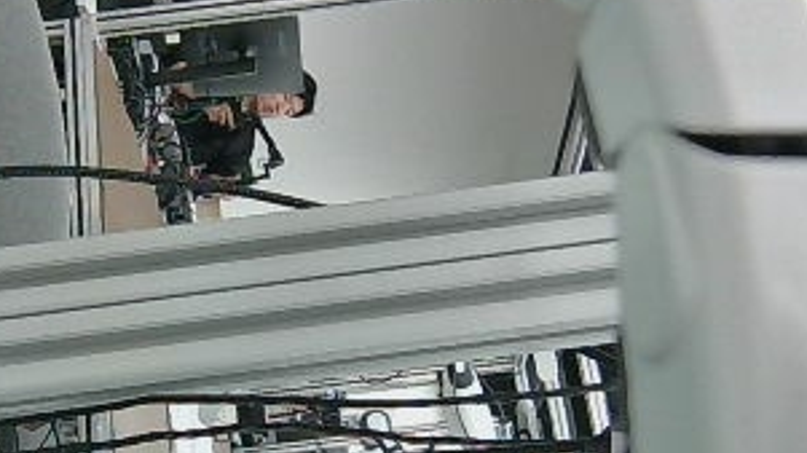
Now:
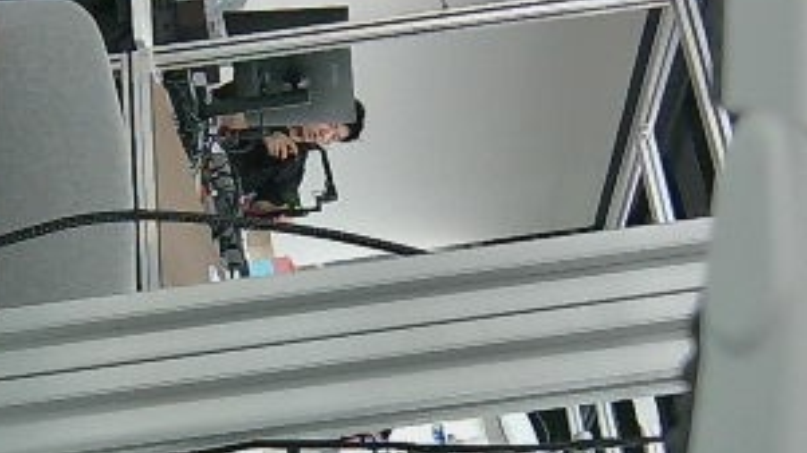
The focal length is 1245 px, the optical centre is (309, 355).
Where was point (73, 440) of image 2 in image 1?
out of view
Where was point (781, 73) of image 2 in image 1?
moved
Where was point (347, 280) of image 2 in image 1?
[242, 232]
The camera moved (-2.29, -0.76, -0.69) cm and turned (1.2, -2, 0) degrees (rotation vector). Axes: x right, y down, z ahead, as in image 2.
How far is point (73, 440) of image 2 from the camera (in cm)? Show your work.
Same point in image 1: out of view, so can't triangulate
Depth ≈ 46.6 cm
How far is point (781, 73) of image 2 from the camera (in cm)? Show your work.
Same point in image 1: it moved, so can't triangulate
Depth ≈ 5.7 cm
